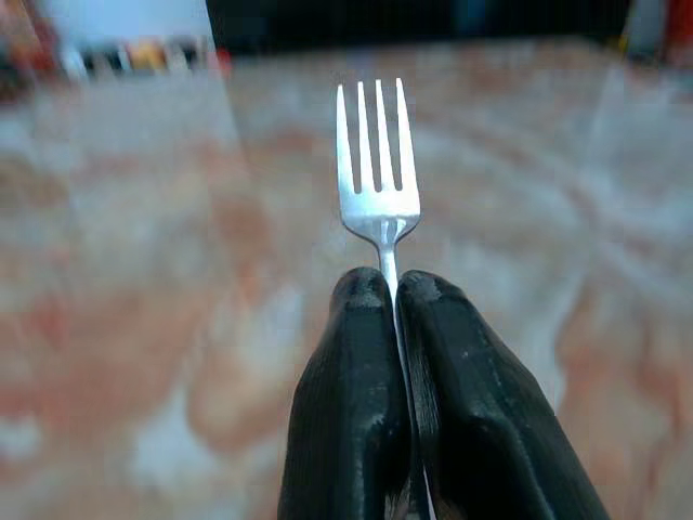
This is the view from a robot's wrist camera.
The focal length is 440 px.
(1) What's the z-distance of the spot at pixel [476, 366] from the camera?
Solution: ~2.5 in
(2) Find which of the spot at pixel [512, 205] and the spot at pixel [210, 328] lies farther from the camera.
Solution: The spot at pixel [512, 205]
(3) Tell me the distance from the viewpoint to the spot at pixel [182, 407].
Solution: ~7.1 in
(4) For my depth test, please say which of the spot at pixel [551, 145] and the spot at pixel [105, 264] is the farther object.
Solution: The spot at pixel [551, 145]
(5) i need the depth for the spot at pixel [12, 298]
Solution: ~9.7 in
(6) how far is it the spot at pixel [476, 366] to the spot at pixel [210, 328]
Solution: ~6.9 in
